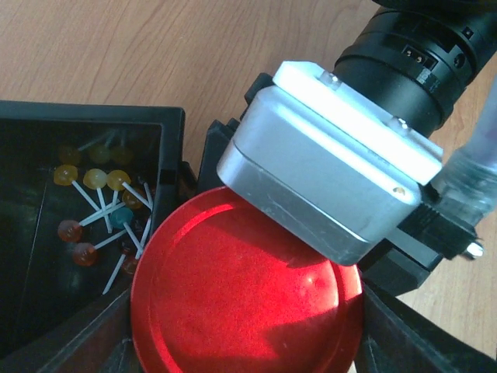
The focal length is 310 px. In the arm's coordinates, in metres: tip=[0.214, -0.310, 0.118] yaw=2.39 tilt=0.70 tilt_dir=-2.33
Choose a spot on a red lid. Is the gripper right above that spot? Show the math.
Red lid: pixel (231, 295)
Going straight down, the gripper lands at: (247, 297)
Error right in the image ≈ -0.004 m
Error up in the image ≈ 0.002 m
Image right, in the arm's axes = (cos(yaw), sin(yaw)) = (cos(2.39), sin(2.39)) = (-0.731, 0.683)
Image up, in the arm's axes = (-sin(yaw), cos(yaw)) = (-0.683, -0.731)
Move = error right × image right + error up × image up = -0.004 × (-0.731, 0.683) + 0.002 × (-0.683, -0.731) = (0.002, -0.004) m
Target = tip + move = (0.214, -0.310) + (0.002, -0.004) = (0.216, -0.314) m
Length of the move = √(0.002² + (-0.004)²) = 0.004 m
Lined up (within 0.02 m)? 0.004 < 0.02, so yes
